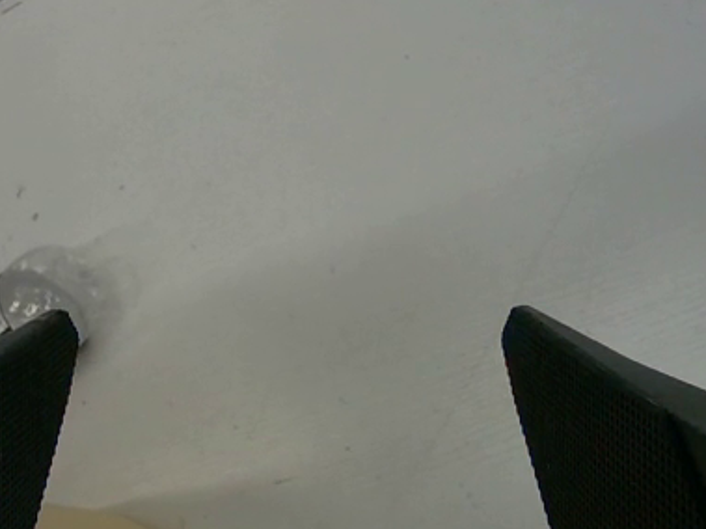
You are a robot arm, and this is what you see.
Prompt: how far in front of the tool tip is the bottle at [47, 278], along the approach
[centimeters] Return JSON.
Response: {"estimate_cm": 15.8}

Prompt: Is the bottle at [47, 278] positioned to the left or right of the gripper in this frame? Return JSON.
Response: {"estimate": "left"}

